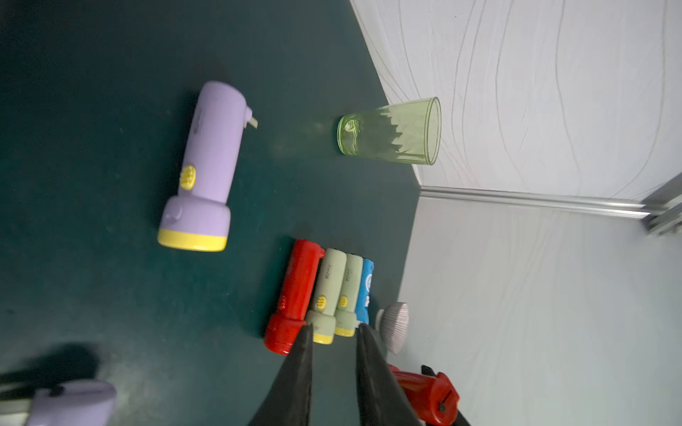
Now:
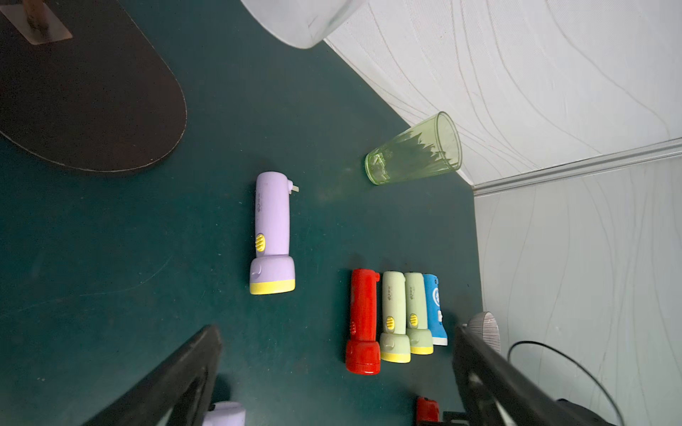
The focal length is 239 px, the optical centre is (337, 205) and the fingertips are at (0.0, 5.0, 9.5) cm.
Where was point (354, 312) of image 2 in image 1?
[287, 286]
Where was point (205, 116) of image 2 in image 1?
out of view
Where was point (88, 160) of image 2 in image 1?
out of view
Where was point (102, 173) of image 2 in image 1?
out of view
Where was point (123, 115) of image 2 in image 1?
out of view
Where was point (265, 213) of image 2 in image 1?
[204, 138]
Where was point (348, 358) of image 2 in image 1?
[269, 335]
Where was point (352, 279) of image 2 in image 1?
[294, 250]
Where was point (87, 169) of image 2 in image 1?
out of view
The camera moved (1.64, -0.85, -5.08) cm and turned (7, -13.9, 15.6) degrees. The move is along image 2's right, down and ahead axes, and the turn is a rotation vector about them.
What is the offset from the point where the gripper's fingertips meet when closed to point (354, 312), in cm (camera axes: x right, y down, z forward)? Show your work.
Match in image 1: (287, 286)
Lens distortion: small, but non-square pixels can throw off triangulation
Depth by eye: about 32.6 cm
Right of the camera: about 2.4 cm
Down from the camera: about 13.7 cm
From the fingertips = (right, down, depth) - fingertips = (2.4, 13.7, 32.6) - (0.0, 5.0, 9.5) = (2.4, 8.7, 23.1) cm
Between the fingers? no
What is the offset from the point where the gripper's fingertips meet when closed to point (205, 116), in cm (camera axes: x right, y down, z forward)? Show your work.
Match in image 1: out of view, so can't triangulate
Depth by eye: about 25.5 cm
Right of the camera: about -14.1 cm
Down from the camera: about -8.9 cm
From the fingertips = (right, down, depth) - fingertips = (-14.1, -8.9, 25.5) - (0.0, 5.0, 9.5) = (-14.1, -13.9, 16.0) cm
Between the fingers? no
